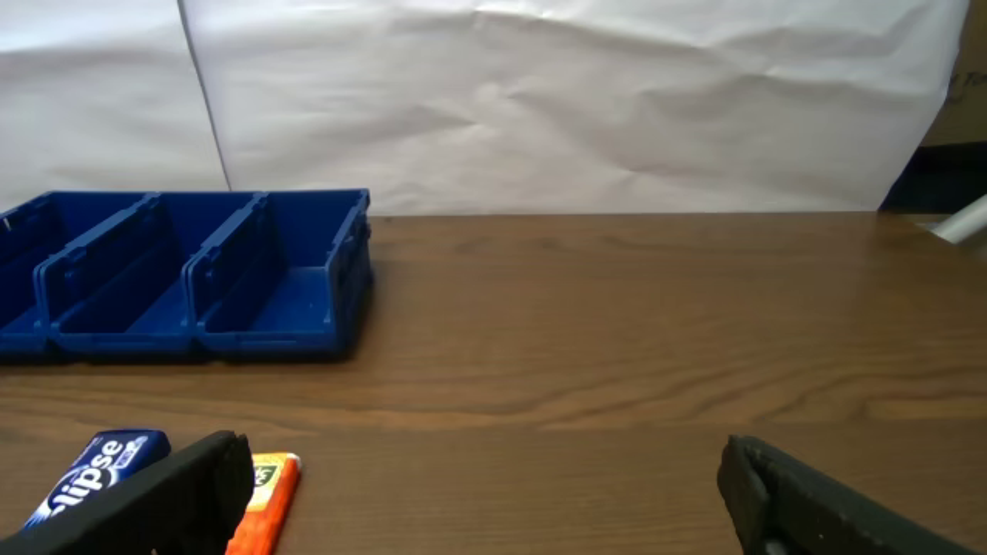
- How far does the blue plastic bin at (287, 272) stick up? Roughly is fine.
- 8 centimeters
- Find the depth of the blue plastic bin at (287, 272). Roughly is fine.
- 49 centimeters
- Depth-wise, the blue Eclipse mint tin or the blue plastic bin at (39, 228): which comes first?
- the blue Eclipse mint tin
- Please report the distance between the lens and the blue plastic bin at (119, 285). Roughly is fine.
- 40 centimeters
